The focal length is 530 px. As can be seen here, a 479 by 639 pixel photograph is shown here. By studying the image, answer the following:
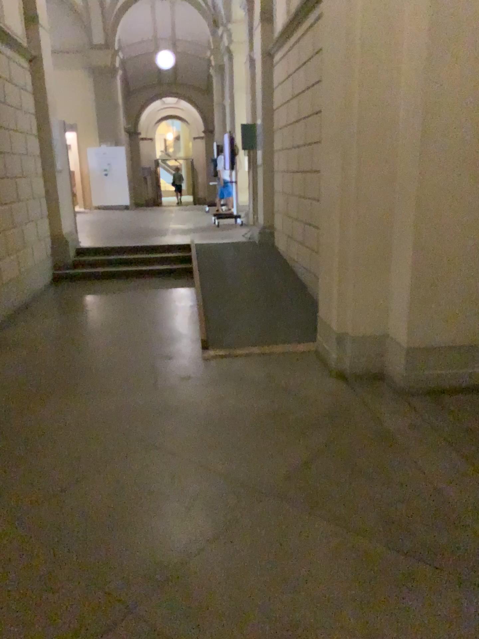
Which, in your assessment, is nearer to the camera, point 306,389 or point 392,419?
point 392,419

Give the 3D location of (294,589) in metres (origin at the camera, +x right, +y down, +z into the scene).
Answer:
(0.20, 1.01, 1.92)

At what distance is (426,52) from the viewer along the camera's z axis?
309 cm

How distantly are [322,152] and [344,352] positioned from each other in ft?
4.90

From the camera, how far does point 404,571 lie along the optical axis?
1.98 m

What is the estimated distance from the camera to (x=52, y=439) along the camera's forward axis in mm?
3057

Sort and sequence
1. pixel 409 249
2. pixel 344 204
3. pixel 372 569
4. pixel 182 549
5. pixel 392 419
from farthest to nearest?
pixel 344 204, pixel 409 249, pixel 392 419, pixel 182 549, pixel 372 569

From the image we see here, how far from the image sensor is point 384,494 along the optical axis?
2.45 m

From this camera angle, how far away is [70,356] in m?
4.40

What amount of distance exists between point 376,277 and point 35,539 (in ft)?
8.45

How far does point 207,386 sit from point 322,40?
8.54ft

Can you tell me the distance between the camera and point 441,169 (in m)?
3.19

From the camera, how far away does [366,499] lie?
7.95ft

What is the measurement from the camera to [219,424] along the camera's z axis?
318 cm

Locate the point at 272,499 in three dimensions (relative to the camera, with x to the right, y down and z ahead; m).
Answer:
(0.16, 0.87, 2.45)

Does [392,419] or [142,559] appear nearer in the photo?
[142,559]

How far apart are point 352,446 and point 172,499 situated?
1.03 m

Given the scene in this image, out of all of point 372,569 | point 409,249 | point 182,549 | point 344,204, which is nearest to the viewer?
point 372,569

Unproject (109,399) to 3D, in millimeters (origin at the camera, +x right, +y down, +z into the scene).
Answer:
(-874, 590, 3580)

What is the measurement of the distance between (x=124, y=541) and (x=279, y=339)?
9.02 feet

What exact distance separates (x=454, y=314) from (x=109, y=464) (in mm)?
2293

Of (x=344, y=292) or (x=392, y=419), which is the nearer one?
(x=392, y=419)

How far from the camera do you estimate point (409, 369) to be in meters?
3.61
